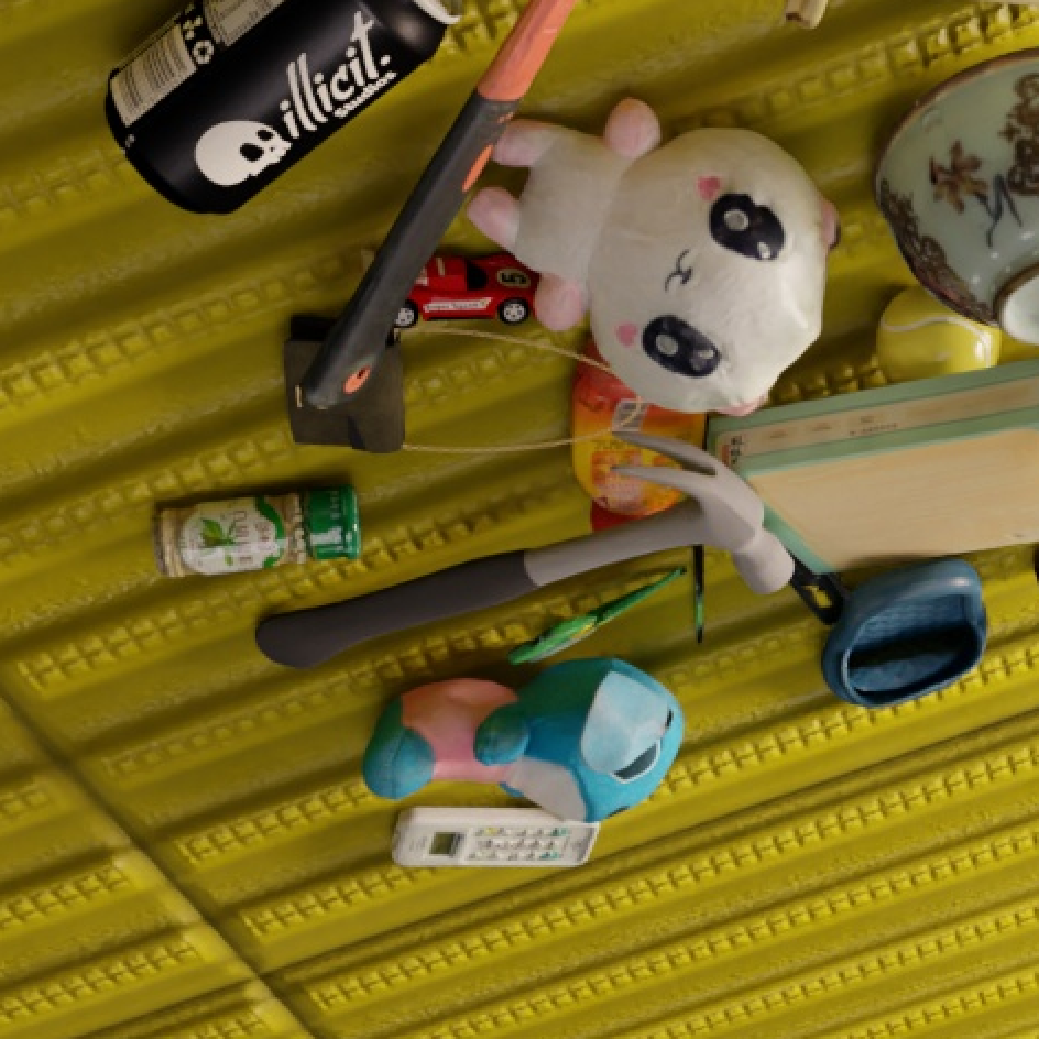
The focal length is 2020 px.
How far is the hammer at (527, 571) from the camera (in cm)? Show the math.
Edge pixels: (255, 629), (784, 544)
Real span across the view: about 29.4 cm
Span in the image = sqrt((784 - 255)^2 + (629 - 544)^2) = 536 px
Depth = focal length * real span / span in the image = 2020 * 29.4 / 536 = 110.8 cm
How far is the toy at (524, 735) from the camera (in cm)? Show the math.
Edge pixels: (378, 718), (679, 751)
Real span across the view: about 18.2 cm
Span in the image = sqrt((679 - 378)^2 + (751 - 718)^2) = 303 px
Depth = focal length * real span / span in the image = 2020 * 18.2 / 303 = 121.3 cm
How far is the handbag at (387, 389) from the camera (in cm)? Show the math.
Edge pixels: (281, 364), (631, 398)
Real span across the view: about 17.9 cm
Span in the image = sqrt((631 - 281)^2 + (398 - 364)^2) = 352 px
Depth = focal length * real span / span in the image = 2020 * 17.9 / 352 = 102.7 cm
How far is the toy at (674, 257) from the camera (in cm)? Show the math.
Edge pixels: (466, 217), (838, 217)
Real span across the view: about 17.9 cm
Span in the image = 838 - 466 = 372 px
Depth = focal length * real span / span in the image = 2020 * 17.9 / 372 = 97.2 cm
